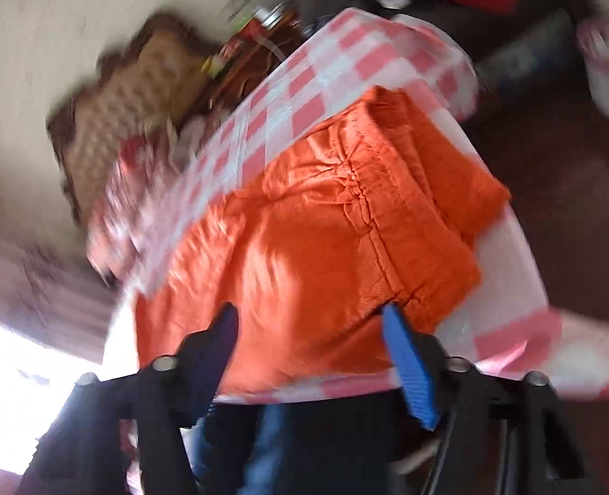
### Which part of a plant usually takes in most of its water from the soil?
The roots

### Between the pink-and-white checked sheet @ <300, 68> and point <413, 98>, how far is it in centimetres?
32.0 cm.

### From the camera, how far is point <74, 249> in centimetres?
238.9 cm.

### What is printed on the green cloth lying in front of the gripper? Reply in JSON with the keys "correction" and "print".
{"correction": "The cloth in front of the gripper is orange, not green.", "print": "none visible"}

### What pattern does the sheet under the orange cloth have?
Pink and white checks

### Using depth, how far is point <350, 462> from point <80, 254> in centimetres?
327.3 cm.

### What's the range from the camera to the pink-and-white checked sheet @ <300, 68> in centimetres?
47.3 cm.

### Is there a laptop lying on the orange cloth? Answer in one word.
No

